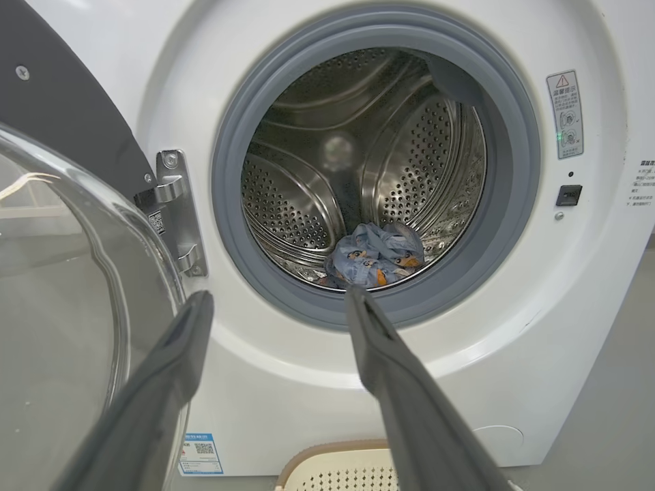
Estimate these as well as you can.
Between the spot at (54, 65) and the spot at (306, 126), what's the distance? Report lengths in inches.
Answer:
19.4
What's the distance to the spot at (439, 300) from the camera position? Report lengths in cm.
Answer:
42.4
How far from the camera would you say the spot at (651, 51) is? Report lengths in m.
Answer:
0.301
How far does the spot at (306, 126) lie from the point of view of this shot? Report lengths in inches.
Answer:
25.3
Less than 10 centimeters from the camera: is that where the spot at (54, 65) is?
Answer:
no
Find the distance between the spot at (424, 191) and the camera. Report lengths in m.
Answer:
0.734
